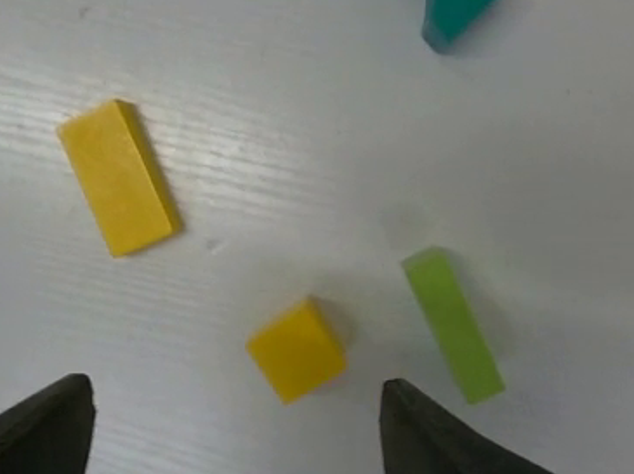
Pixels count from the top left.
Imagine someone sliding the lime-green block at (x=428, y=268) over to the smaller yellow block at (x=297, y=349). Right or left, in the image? Left.
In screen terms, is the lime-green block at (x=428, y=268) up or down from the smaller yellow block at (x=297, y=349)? Up.
